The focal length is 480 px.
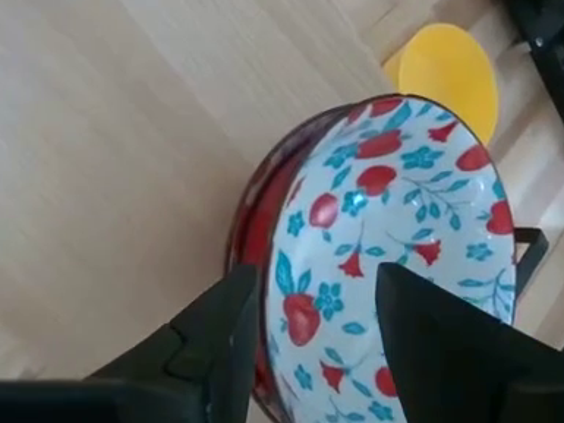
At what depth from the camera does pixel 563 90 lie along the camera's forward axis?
520 millimetres

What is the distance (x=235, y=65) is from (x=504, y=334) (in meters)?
0.158

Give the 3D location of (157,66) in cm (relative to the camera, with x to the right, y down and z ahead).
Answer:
(-4.8, -5.6, 18.2)

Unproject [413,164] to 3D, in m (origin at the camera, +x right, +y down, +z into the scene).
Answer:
(0.049, -0.017, 0.177)

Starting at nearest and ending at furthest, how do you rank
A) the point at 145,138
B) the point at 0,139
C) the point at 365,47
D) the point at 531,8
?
1. the point at 0,139
2. the point at 145,138
3. the point at 365,47
4. the point at 531,8

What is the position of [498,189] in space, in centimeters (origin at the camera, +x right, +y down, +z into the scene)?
(8.1, -0.8, 17.8)

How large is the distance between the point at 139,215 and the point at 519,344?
0.141 m

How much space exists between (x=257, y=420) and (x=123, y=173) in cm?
11.5

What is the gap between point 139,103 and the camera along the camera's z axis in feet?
0.585

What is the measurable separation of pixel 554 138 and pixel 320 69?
1.431 feet

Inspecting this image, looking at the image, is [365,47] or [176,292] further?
[365,47]

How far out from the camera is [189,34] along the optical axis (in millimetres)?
188

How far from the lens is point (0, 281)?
0.511ft

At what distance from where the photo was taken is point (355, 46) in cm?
22.8

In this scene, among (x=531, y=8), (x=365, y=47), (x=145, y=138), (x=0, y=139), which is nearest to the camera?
(x=0, y=139)

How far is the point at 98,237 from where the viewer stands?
0.171 meters

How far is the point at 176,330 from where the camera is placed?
7.2 cm

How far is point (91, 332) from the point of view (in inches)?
6.65

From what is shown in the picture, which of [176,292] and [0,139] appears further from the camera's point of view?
[176,292]

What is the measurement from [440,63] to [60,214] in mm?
354

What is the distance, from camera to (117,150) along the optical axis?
17.4 cm

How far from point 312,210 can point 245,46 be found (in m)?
0.082

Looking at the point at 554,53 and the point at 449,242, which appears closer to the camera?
the point at 449,242
